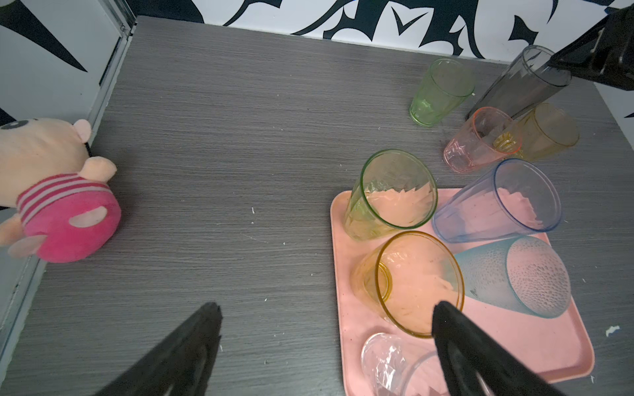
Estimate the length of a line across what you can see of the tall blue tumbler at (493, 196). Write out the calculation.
Actual span ≈ 7.9 cm
Opposite edges: (489, 170), (500, 238)
Span in the image = √((500 − 489)² + (238 − 170)²) = 69 px
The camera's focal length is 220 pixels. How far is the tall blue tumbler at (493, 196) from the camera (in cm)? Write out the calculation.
Depth = focal length × actual span ÷ span in the image = 220 × 7.9 ÷ 69 = 25.2 cm
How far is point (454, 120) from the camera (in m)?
0.476
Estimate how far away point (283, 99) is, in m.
0.426
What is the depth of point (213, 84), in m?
0.416
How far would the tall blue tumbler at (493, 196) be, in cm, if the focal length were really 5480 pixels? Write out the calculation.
Depth = focal length × actual span ÷ span in the image = 5480 × 7.9 ÷ 69 = 627.4 cm
